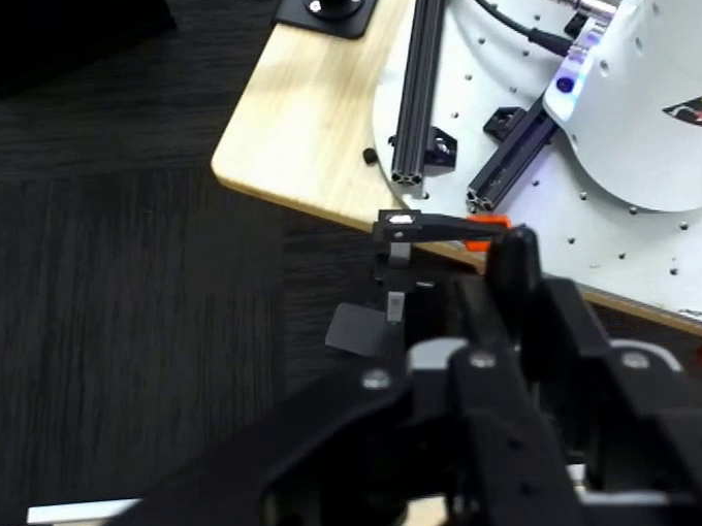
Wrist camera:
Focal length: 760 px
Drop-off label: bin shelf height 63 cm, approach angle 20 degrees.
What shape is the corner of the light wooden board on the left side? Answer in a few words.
Rounded
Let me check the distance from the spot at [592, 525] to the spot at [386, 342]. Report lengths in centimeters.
About 118.9 centimetres.
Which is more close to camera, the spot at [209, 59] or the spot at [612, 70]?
The spot at [612, 70].
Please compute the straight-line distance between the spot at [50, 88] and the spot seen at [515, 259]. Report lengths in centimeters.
About 163.8 centimetres.
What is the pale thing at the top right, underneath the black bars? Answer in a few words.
A metal plate with holes
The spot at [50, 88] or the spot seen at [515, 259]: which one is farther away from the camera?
The spot at [50, 88].
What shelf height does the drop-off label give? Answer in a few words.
63 cm
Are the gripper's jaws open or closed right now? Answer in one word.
Closed
